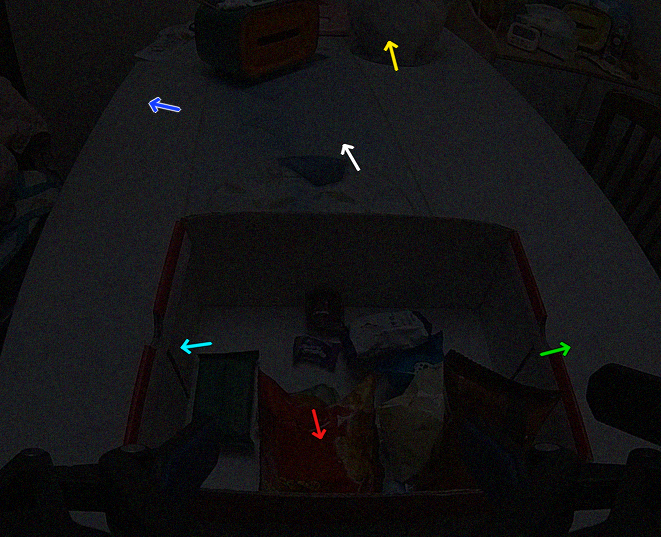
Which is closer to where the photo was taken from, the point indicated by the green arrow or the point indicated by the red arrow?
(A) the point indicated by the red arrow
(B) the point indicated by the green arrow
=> A
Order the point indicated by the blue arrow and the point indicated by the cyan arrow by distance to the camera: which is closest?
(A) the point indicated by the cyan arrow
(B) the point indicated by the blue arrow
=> A
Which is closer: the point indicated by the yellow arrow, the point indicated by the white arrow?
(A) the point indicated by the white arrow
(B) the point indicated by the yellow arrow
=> A
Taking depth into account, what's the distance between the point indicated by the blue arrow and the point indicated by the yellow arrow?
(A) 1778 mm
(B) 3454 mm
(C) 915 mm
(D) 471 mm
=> D
